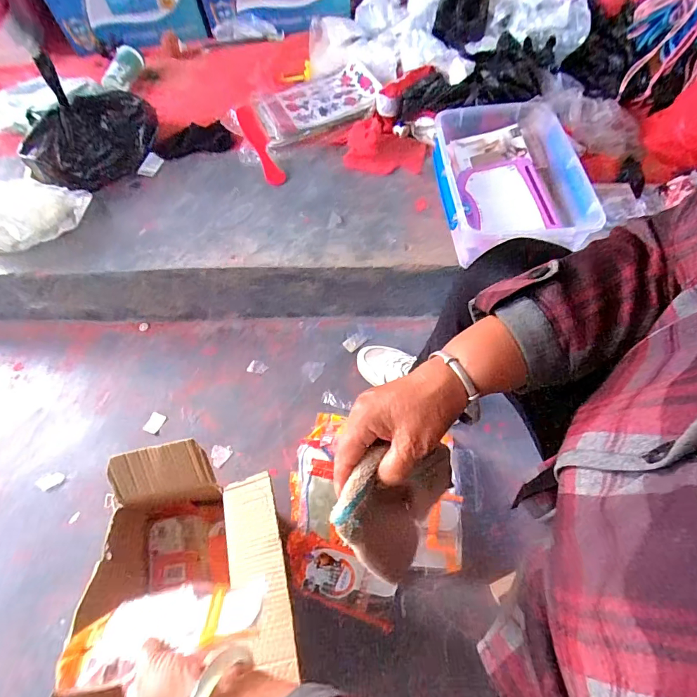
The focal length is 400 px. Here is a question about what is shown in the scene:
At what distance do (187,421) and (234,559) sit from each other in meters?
0.378

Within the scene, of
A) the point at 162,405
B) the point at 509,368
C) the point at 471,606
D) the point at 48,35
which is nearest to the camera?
the point at 509,368

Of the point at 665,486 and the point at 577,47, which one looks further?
the point at 577,47

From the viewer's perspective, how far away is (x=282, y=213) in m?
0.857

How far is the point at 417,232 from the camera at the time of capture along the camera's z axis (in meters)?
0.812

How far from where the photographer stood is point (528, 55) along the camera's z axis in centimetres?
91.3

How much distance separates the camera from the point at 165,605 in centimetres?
40.1

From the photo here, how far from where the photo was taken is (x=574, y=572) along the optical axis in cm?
21.9

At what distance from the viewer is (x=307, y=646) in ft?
2.012

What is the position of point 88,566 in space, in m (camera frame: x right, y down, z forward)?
(-0.464, 0.390, 0.706)

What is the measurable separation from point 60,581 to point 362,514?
71.3 cm

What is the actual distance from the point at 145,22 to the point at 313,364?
59.52 inches

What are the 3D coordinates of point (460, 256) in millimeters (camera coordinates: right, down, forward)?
(214, -177, 756)

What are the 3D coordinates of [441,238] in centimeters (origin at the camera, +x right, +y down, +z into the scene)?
(18.7, -22.1, 79.5)

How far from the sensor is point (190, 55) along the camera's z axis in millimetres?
1367

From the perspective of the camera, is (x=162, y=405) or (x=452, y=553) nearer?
(x=452, y=553)

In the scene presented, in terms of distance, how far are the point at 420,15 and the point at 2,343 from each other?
1383 mm

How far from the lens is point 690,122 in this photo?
2.511 ft

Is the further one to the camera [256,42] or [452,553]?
[256,42]

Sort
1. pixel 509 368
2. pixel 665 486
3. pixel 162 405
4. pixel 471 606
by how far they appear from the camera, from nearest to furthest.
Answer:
pixel 665 486 → pixel 509 368 → pixel 471 606 → pixel 162 405

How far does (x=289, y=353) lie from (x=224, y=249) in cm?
26.4

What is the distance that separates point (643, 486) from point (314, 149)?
3.154 feet

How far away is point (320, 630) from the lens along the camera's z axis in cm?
62.7
